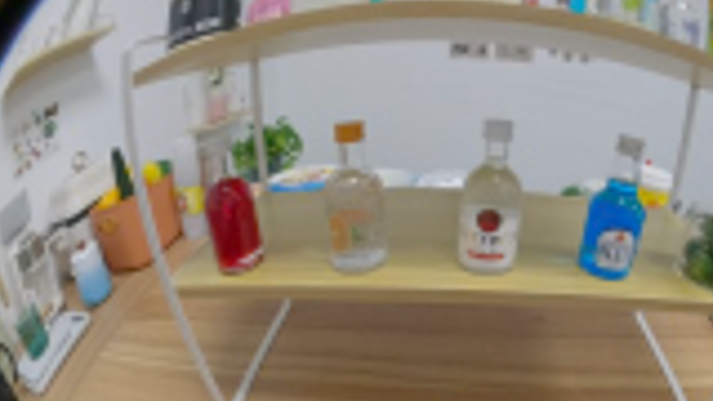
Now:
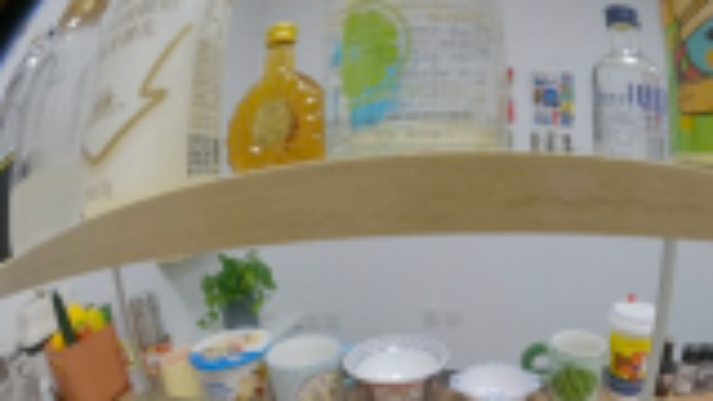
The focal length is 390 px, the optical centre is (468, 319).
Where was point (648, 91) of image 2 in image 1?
[692, 23]
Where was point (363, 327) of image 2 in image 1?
hidden
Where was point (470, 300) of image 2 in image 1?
hidden
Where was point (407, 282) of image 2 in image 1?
[423, 151]
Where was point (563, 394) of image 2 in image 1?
hidden
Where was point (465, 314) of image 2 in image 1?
hidden
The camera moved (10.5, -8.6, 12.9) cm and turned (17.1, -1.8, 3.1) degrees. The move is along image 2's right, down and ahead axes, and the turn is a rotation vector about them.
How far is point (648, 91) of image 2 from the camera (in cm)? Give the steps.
Match in image 1: (692, 23)
Lens distortion: too large to triangulate
Estimated depth ≈ 14.3 cm
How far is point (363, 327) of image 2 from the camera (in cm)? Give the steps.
Match in image 1: hidden, so can't triangulate
Estimated depth ≈ 205.9 cm
